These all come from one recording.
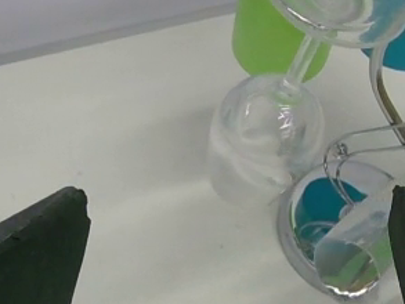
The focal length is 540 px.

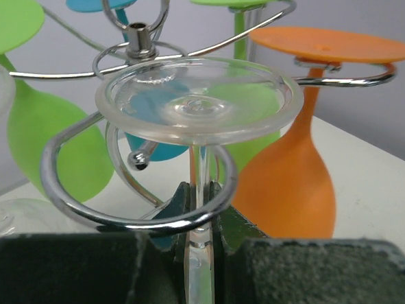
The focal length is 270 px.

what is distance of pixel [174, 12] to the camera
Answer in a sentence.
Its depth is about 0.581 m.
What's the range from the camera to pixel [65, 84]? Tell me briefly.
0.502 m, roughly.
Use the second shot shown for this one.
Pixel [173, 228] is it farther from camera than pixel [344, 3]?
No
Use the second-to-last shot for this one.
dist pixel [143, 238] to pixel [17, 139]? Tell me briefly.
Around 0.185 m.
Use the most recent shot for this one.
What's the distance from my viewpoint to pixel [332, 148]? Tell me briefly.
Roughly 0.584 m.
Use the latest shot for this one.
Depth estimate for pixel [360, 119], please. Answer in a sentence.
I'd say 0.639 m.
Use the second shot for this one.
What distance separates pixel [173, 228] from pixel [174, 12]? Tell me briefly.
Around 0.600 m.
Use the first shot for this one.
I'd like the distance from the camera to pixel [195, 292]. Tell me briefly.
0.508 m, roughly.
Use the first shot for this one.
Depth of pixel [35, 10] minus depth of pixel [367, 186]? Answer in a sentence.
Pixel [35, 10] is farther by 0.102 m.
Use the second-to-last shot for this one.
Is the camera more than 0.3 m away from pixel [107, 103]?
Yes
